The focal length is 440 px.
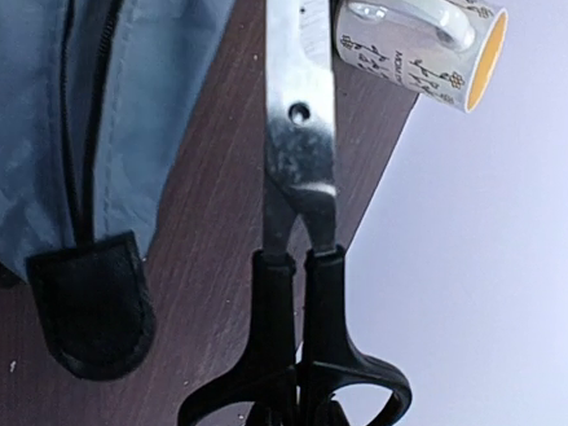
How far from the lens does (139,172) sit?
0.369ft

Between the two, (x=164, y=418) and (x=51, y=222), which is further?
(x=164, y=418)

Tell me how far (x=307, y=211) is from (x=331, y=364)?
32 mm

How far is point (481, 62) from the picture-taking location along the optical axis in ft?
1.027

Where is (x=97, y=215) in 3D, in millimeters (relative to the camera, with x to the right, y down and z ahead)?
(-47, 1, 103)

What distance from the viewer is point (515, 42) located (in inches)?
21.08

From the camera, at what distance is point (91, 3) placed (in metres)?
0.088

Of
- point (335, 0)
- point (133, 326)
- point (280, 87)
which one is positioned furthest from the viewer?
point (335, 0)

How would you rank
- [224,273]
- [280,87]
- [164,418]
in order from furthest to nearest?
[164,418] → [224,273] → [280,87]

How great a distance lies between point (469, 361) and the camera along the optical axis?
62.8 cm

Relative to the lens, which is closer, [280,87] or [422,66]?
[280,87]

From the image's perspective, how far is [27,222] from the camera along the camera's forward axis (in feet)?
0.306

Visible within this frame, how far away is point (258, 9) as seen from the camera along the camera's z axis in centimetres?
24.8

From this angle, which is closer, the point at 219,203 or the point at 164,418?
the point at 219,203

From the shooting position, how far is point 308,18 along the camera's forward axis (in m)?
0.079

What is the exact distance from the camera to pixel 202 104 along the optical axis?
254 mm

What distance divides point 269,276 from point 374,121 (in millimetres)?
445

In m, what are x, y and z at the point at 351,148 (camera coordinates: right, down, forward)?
(0.075, -0.072, 0.482)

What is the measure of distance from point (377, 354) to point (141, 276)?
0.659 metres

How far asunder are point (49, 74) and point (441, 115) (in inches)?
23.73

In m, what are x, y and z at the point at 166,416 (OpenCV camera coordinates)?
(-0.126, 0.220, 0.430)

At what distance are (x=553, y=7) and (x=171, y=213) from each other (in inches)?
23.07

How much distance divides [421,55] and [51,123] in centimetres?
25.9
